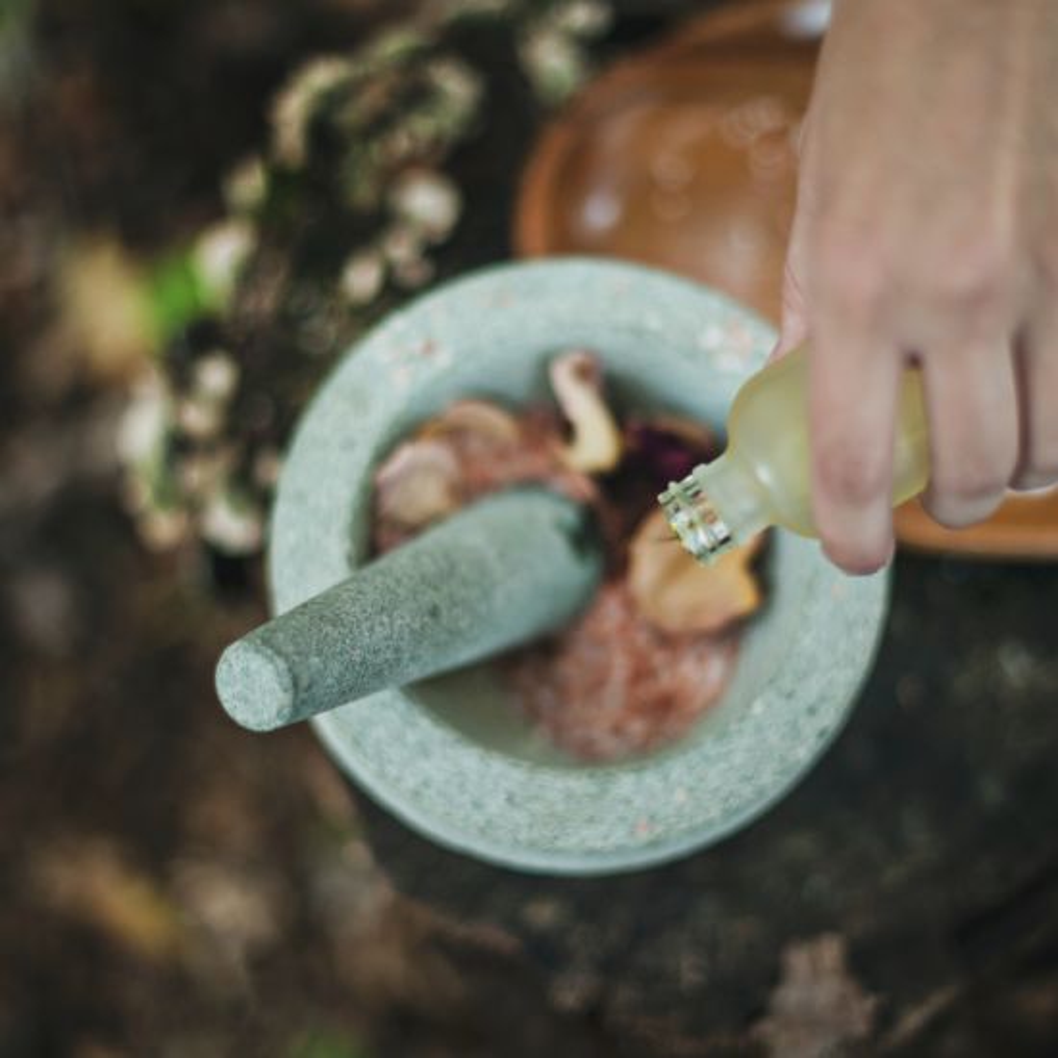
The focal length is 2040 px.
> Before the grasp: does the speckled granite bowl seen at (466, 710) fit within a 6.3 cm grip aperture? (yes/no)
no
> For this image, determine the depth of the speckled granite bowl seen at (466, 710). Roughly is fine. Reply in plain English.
The estimated depth of the speckled granite bowl seen at (466, 710) from the camera is 48 cm.
